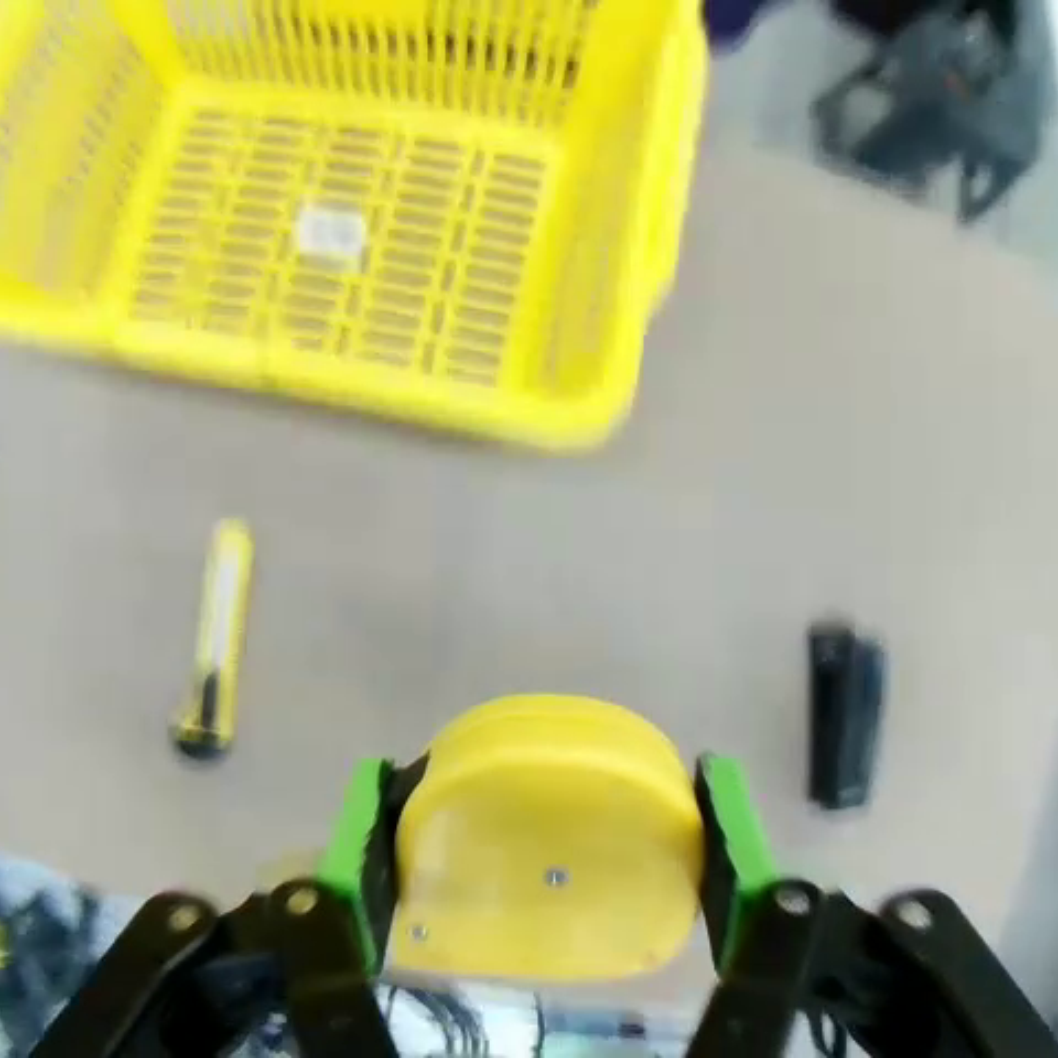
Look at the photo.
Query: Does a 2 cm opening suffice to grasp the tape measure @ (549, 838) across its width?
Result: No
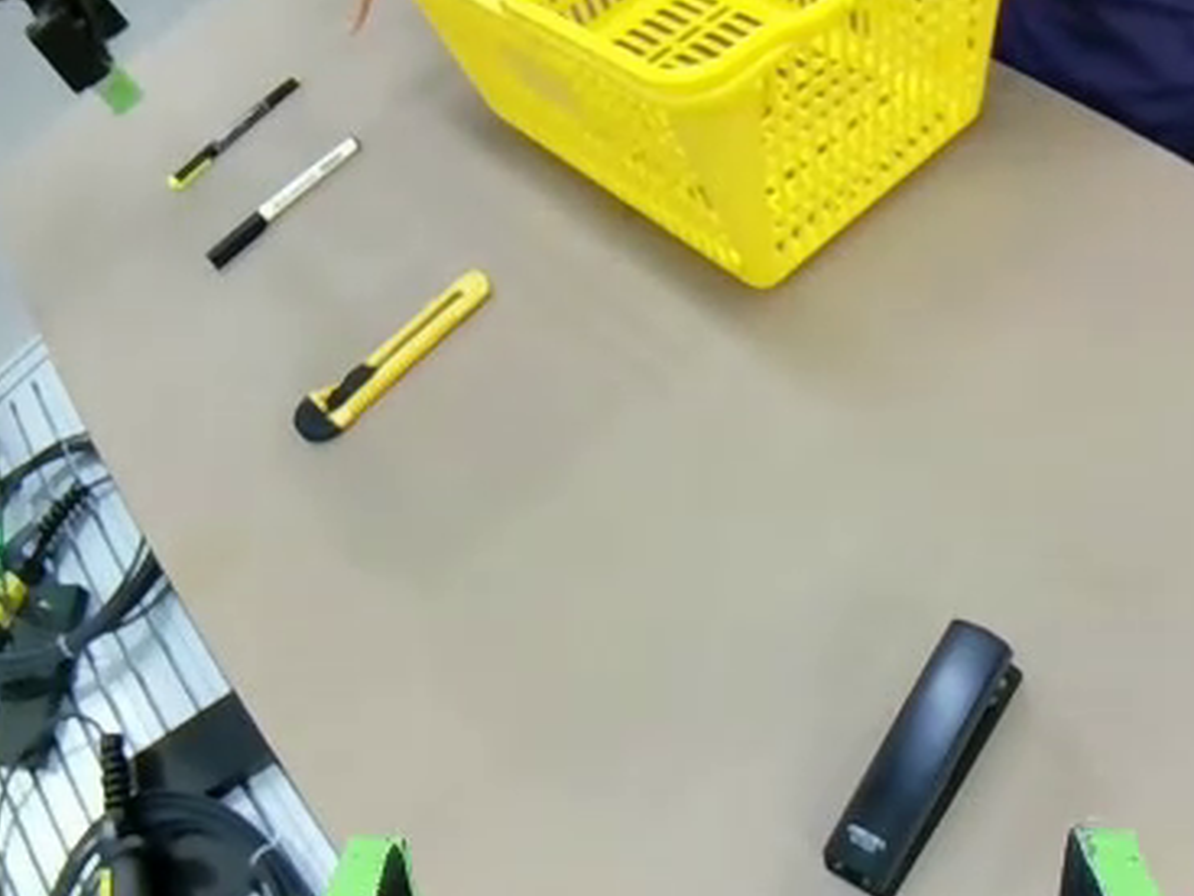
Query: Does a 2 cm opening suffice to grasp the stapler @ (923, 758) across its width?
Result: No
